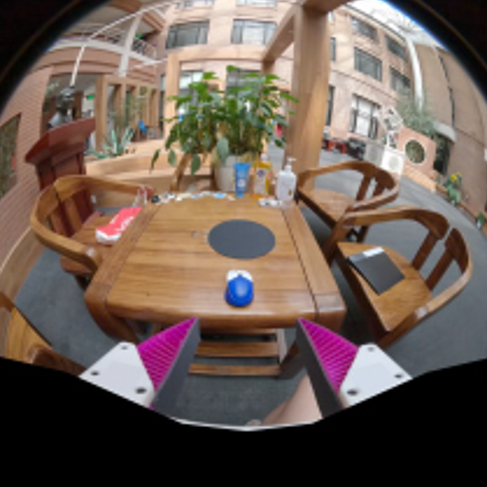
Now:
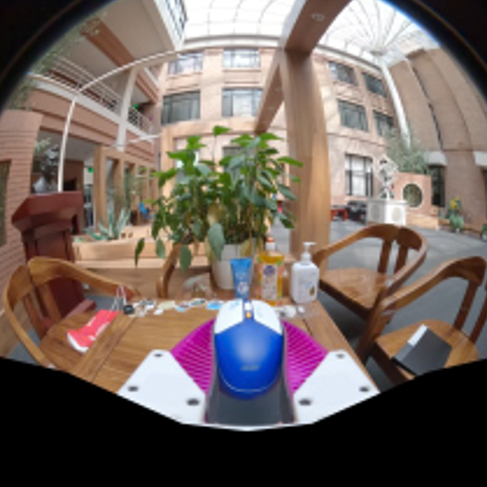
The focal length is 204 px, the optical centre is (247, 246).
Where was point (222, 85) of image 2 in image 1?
[234, 16]
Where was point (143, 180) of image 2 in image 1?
[144, 100]
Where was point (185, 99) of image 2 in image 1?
[192, 27]
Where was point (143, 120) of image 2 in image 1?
[147, 47]
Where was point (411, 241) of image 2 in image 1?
[386, 181]
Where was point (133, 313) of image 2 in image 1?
[159, 201]
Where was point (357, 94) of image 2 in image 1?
[376, 49]
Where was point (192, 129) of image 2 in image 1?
[199, 54]
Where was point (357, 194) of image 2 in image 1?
[359, 133]
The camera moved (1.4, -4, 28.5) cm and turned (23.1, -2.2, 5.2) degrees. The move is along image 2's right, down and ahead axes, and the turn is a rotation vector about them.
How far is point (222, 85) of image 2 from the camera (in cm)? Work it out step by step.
Same point in image 1: (234, 16)
Lens distortion: too large to triangulate
Depth by eye ~ 534.5 cm
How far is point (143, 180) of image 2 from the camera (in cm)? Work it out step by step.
Same point in image 1: (144, 100)
Lens distortion: too large to triangulate
Depth by eye ~ 599.8 cm
